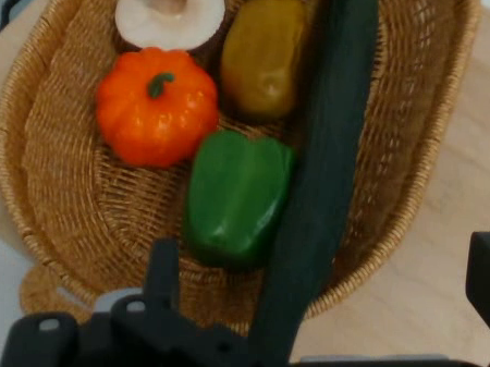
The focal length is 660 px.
If you start at the white mushroom and move toward the orange pumpkin in the picture, do you go down or up? down
Which direction must the orange pumpkin be moved, horizontally, to be centred in the photograph? right
Along the horizontal axis of the image, is the green vegetable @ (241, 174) left or right of the cucumber? left
In this wrist-camera shot, is the green vegetable to the right or the left of the oval woven wicker basket @ (88, 212)? right
which direction does the white mushroom need to be dragged to reach the oval woven wicker basket @ (88, 212), right or left? left
Does the green vegetable measure under 4 cm across? True or false? False.
In the image, is the white mushroom up or down from the oval woven wicker basket @ (88, 212)? up
